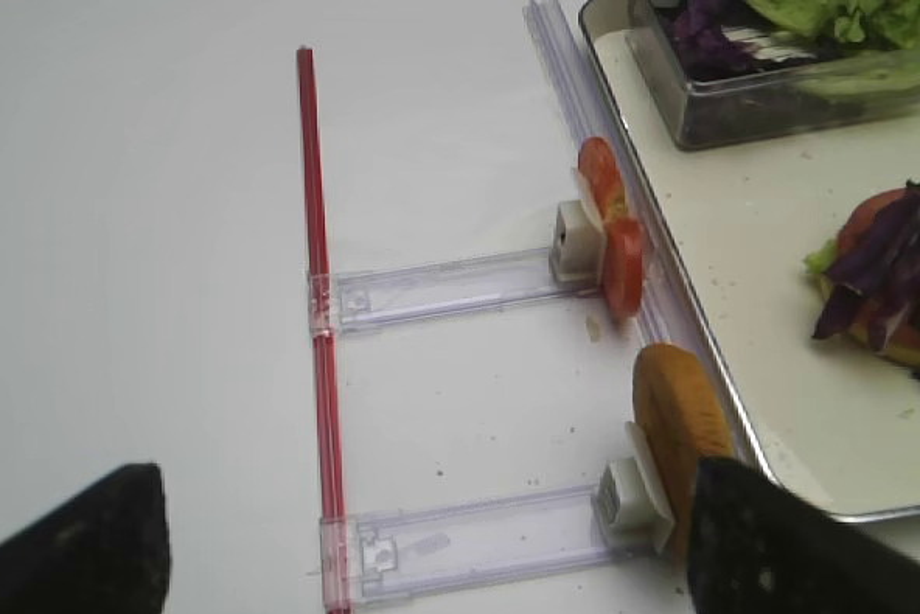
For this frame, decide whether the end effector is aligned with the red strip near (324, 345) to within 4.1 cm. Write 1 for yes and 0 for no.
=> 0
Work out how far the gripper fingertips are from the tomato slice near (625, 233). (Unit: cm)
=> That's about 25.5 cm.
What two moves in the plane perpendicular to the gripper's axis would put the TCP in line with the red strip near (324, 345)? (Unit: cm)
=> Move the gripper 5.0 cm to the left and 7.9 cm down.
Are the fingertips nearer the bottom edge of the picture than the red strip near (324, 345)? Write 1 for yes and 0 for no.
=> 1.
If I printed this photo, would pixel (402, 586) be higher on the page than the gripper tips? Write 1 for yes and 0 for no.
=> 0.
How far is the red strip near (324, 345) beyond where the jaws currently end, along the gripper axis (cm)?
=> Close to 26.5 cm.
